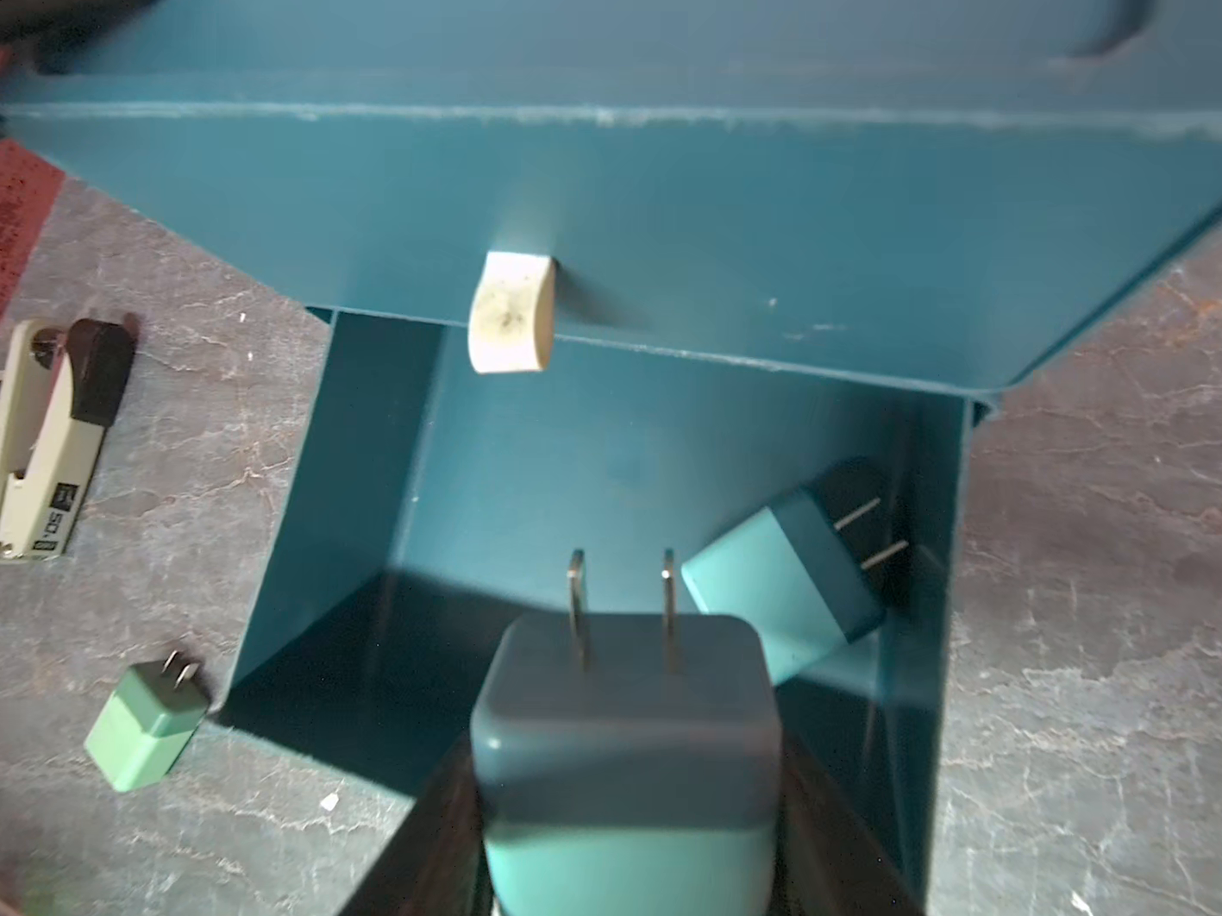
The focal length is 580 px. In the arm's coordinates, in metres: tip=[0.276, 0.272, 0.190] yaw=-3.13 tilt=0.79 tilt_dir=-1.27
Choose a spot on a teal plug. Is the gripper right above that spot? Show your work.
Teal plug: pixel (624, 708)
Where the gripper would land: (626, 767)
Gap right in the image: about 0.007 m
Gap up in the image: about 0.011 m
Image right, in the arm's axes = (cos(yaw), sin(yaw)) = (cos(-3.13), sin(-3.13)) = (-1.000, -0.012)
Image up, in the arm's axes = (-sin(yaw), cos(yaw)) = (0.012, -1.000)
Move = gap right * image right + gap up * image up = 0.007 * (-1.000, -0.012) + 0.011 * (0.012, -1.000) = (-0.007, -0.011) m
Target = tip + move = (0.276, 0.272) + (-0.007, -0.011) = (0.269, 0.261) m
Distance to move = sqrt((-0.007)^2 + (-0.011)^2) = 0.013 m
Lined up (within 0.02 m)? 0.013 < 0.02, so yes
